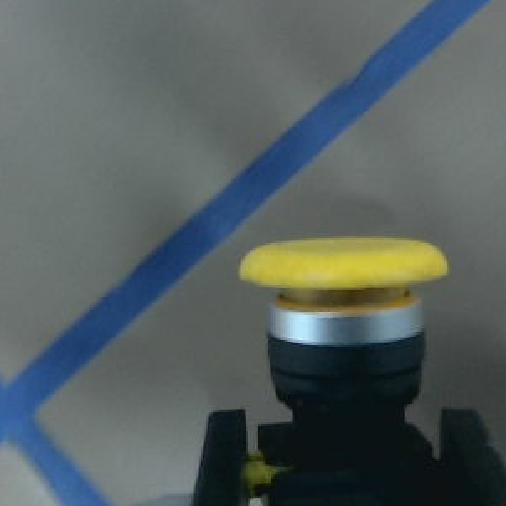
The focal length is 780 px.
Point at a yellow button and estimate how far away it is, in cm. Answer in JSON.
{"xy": [322, 263], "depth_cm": 14.8}
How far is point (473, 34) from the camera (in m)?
0.209
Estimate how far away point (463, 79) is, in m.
0.209
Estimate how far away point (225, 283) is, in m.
0.206
